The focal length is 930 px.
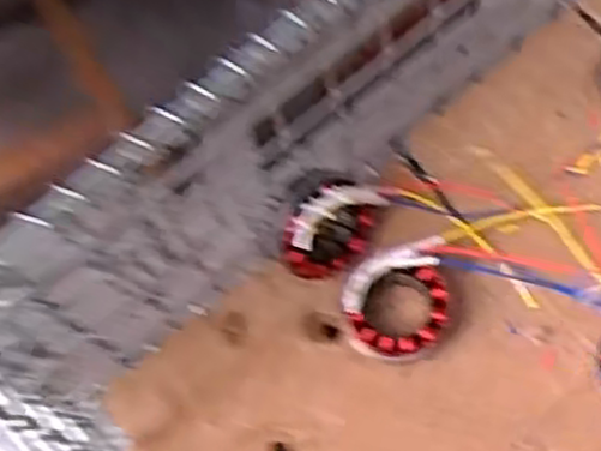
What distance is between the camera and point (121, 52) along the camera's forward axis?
96.1 cm

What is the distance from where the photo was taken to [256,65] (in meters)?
0.599

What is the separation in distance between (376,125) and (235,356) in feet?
0.745

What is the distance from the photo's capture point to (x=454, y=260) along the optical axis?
2.462 ft

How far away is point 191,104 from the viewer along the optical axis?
1.912 feet

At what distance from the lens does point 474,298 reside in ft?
2.483

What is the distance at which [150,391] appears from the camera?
738 millimetres

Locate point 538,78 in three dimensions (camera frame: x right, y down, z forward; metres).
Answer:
(0.210, -0.130, 0.819)

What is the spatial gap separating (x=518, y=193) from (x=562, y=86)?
0.360 feet

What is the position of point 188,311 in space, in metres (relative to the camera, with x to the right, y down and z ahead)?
(-0.093, 0.073, 0.799)

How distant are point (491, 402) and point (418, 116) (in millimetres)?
249

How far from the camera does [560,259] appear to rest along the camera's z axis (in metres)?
0.754

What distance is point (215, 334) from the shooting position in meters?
0.761

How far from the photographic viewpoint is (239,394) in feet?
2.472

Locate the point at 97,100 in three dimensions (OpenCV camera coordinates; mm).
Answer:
(-181, -112, 881)

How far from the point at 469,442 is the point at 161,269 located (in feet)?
0.929

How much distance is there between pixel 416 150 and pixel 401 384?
0.201 meters

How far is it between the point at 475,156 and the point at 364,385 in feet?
0.718
